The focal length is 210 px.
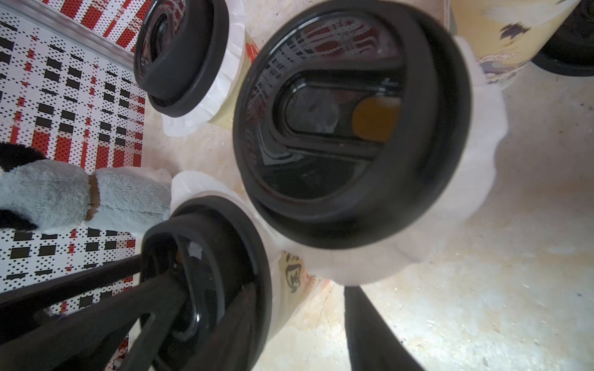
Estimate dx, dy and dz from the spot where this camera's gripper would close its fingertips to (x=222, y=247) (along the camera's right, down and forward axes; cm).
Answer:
(-3.3, -2.5, -0.7)

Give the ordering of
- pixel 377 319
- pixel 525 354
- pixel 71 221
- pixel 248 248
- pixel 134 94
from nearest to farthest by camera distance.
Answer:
pixel 377 319, pixel 248 248, pixel 525 354, pixel 71 221, pixel 134 94

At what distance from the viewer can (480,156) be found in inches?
2.30

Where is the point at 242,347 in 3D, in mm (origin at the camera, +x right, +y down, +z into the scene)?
(-20, 56, 75)

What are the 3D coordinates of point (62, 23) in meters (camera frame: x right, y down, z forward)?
(-0.557, -0.349, 0.488)

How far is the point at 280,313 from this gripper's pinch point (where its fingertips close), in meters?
0.012

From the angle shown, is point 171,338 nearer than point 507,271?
Yes

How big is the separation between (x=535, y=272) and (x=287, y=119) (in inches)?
9.21

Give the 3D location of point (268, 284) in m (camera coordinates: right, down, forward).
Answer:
(-0.013, 0.041, 0.089)

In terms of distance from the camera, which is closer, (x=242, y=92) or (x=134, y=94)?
(x=242, y=92)

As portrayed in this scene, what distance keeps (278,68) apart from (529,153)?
22.7 cm

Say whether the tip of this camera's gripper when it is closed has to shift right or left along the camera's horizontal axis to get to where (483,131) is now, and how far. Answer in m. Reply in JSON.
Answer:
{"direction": "right", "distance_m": 0.051}

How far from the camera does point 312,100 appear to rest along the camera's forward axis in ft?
0.220

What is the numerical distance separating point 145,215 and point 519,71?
53.1 centimetres

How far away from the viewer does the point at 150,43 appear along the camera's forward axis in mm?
138

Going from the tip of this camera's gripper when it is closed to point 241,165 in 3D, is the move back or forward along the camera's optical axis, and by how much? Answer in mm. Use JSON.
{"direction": "back", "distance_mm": 19}

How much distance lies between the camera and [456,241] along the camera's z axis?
194 millimetres

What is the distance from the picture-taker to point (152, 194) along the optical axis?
38.9cm

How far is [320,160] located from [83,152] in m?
0.691

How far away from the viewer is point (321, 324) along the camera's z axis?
0.805 feet

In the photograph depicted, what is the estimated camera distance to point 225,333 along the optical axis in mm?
65

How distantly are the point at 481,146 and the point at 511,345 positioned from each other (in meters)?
0.212

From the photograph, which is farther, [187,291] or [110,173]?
[110,173]

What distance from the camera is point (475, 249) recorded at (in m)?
0.186

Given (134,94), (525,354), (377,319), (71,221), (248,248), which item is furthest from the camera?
(134,94)

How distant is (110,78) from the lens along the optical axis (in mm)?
573
